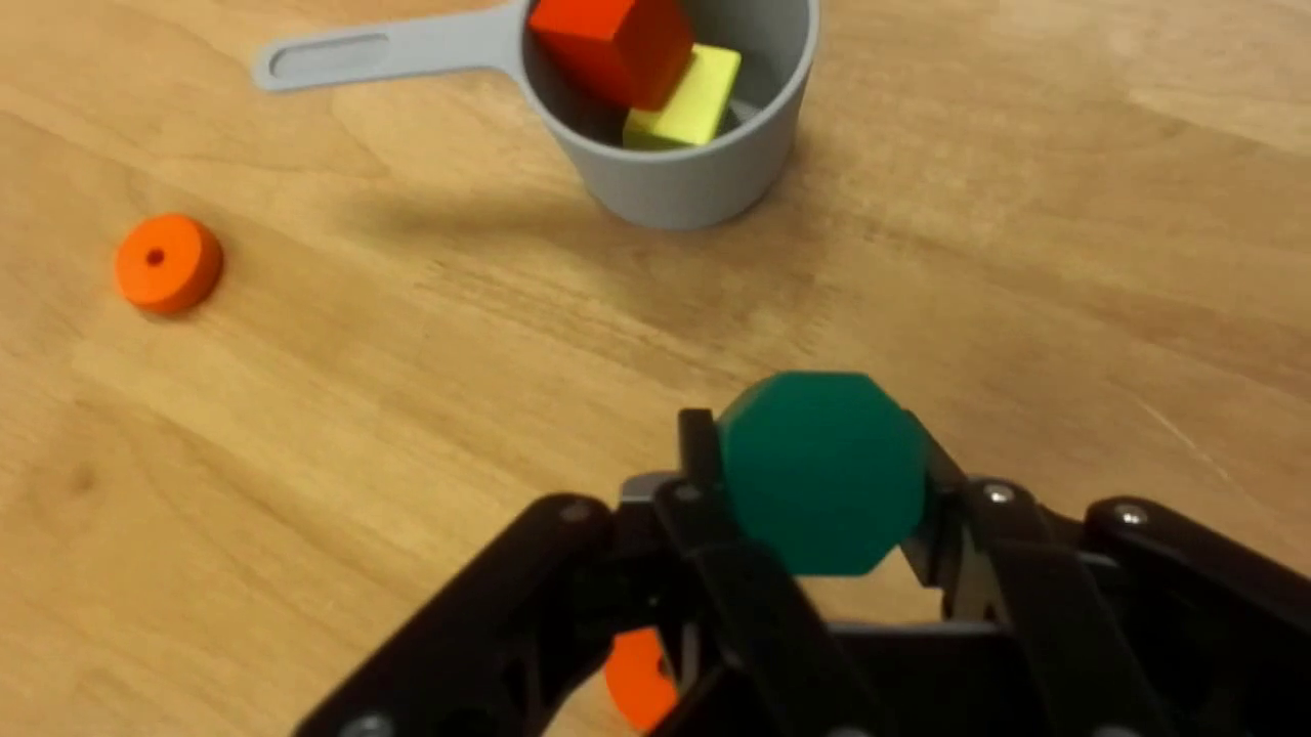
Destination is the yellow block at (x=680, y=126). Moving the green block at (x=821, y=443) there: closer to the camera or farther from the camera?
farther
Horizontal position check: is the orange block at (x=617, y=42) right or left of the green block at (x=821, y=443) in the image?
left
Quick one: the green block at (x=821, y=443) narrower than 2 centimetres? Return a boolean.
False
